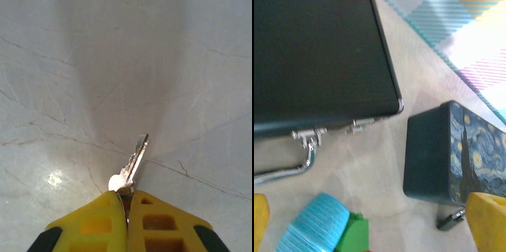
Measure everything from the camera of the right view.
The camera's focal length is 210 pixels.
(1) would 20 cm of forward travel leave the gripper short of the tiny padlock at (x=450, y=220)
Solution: No.
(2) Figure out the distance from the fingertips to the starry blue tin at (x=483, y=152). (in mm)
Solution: Around 252 mm.
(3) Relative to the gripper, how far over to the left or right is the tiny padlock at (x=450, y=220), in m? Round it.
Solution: 0.12 m right.
